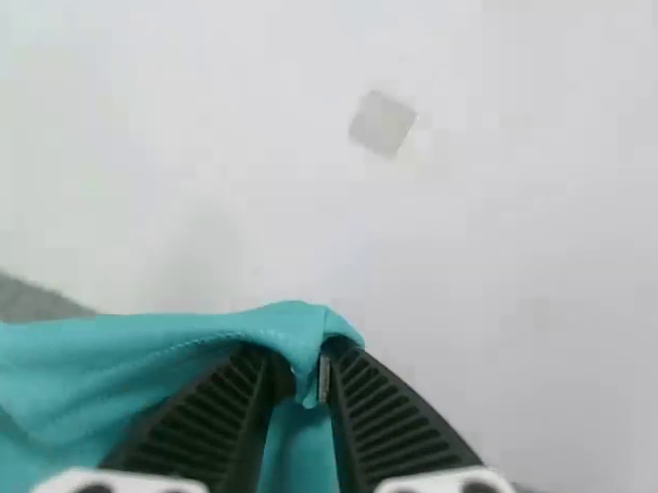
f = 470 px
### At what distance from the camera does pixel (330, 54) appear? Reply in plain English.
Roughly 474 millimeters from the viewpoint.

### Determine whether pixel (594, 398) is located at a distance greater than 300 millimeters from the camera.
Yes

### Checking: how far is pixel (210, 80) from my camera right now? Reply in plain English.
It's about 505 millimeters away.

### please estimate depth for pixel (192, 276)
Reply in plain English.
Estimated at 611 millimeters.

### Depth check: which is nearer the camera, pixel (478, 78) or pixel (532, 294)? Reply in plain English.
Pixel (478, 78) is nearer the lens.

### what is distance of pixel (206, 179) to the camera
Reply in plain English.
Estimated at 554 millimeters.

